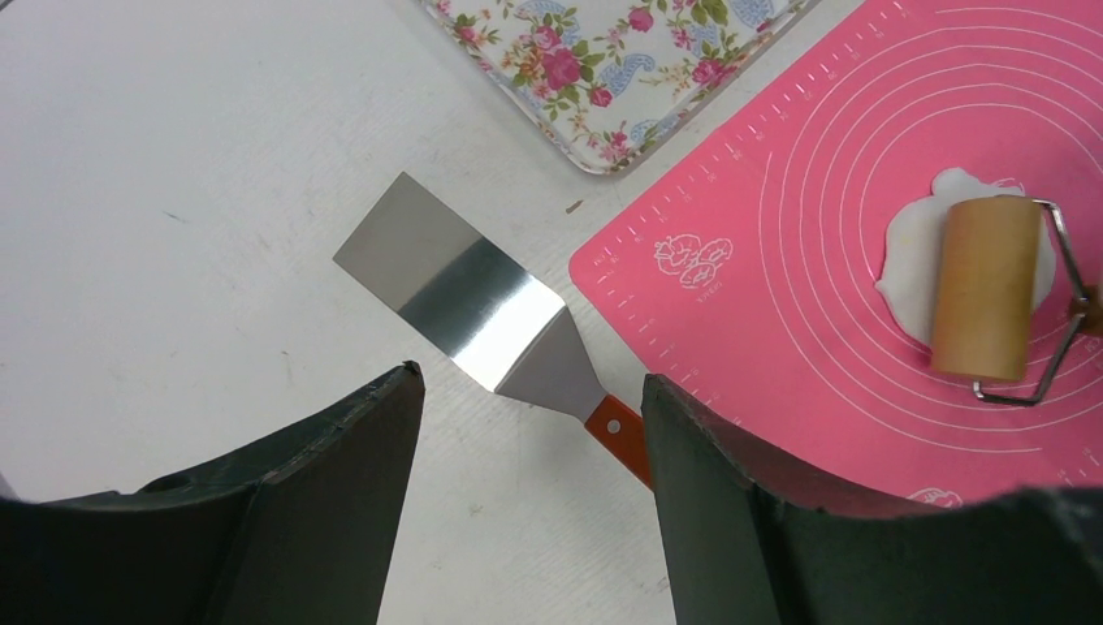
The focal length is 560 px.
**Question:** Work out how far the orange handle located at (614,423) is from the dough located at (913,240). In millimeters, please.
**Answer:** Roughly 211 mm.

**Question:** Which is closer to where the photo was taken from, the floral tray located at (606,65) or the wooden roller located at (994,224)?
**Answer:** The wooden roller.

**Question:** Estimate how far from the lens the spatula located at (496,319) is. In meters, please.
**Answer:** Roughly 0.344 m.

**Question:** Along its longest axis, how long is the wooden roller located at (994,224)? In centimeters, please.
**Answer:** Roughly 9.5 cm.

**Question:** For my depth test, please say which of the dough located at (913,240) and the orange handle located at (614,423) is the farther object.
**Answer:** The dough.

